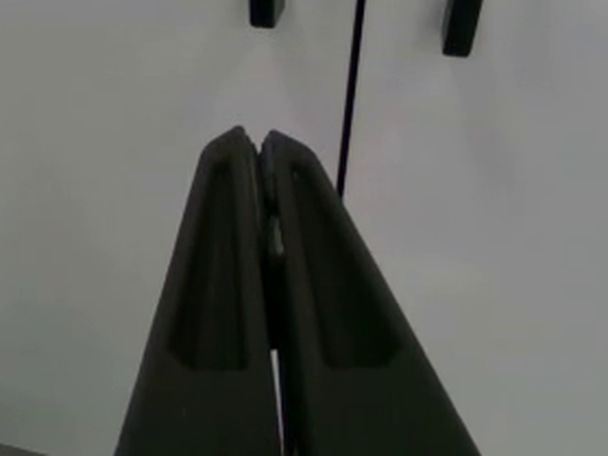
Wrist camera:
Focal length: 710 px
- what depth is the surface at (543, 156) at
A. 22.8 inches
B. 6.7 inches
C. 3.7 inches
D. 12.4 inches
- D
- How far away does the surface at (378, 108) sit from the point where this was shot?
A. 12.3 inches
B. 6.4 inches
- A
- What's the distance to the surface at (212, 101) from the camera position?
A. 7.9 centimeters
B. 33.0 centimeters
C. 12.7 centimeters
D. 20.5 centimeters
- B
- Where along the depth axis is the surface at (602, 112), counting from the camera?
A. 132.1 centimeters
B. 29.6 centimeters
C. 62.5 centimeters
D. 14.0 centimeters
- B
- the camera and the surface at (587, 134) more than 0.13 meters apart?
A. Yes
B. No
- A
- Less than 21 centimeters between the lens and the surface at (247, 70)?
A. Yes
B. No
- B
